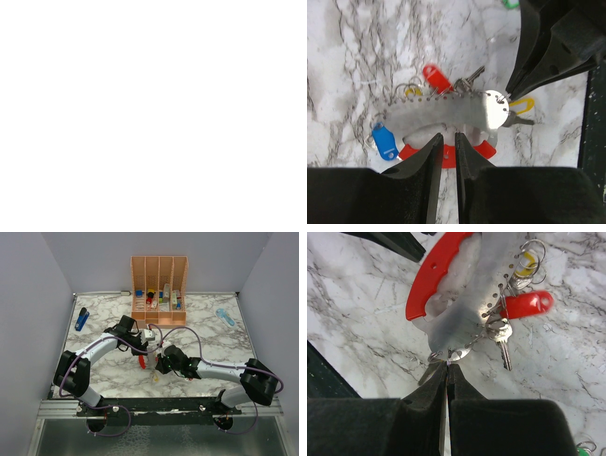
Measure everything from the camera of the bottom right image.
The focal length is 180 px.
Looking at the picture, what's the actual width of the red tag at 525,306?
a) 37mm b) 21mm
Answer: b
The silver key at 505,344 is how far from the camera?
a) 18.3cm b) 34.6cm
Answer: a
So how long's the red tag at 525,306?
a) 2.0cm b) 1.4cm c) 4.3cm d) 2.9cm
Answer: c
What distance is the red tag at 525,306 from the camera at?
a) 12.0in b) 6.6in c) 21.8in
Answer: b
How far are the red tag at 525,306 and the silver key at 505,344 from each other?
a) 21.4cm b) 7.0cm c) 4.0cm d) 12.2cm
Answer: c
